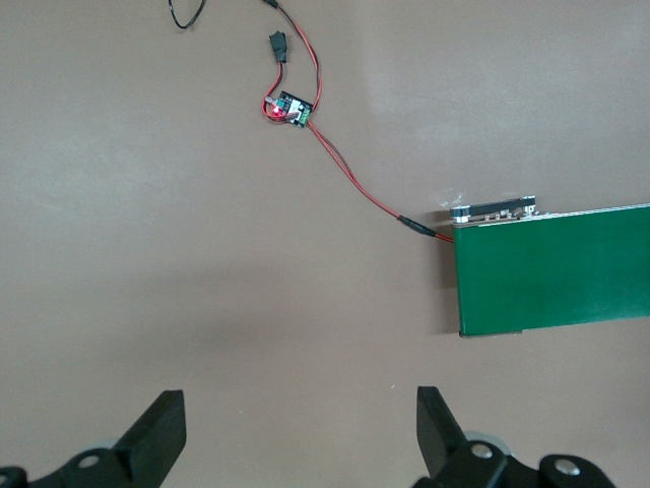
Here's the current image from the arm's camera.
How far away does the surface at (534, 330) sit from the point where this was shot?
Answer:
59.9 centimeters
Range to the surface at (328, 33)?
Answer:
54.0 centimeters
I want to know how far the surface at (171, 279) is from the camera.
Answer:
60.5 centimeters
